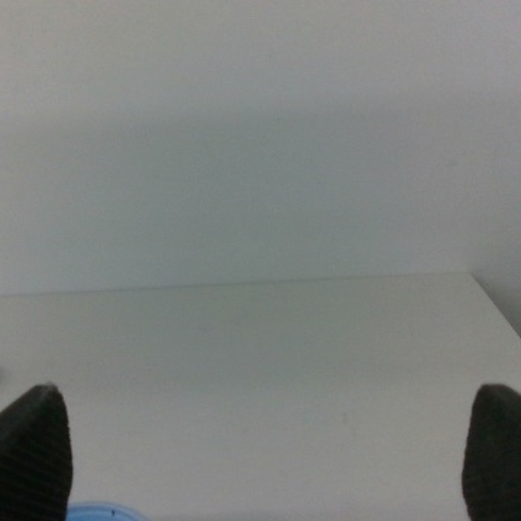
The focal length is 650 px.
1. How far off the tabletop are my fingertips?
198 mm
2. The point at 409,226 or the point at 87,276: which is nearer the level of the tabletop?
the point at 87,276
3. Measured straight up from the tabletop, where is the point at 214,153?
135 mm
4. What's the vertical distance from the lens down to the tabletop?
273 mm
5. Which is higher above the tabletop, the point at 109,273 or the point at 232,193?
the point at 232,193
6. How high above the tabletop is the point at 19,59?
230 mm
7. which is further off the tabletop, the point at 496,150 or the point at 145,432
the point at 496,150
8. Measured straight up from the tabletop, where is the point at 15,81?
212 mm
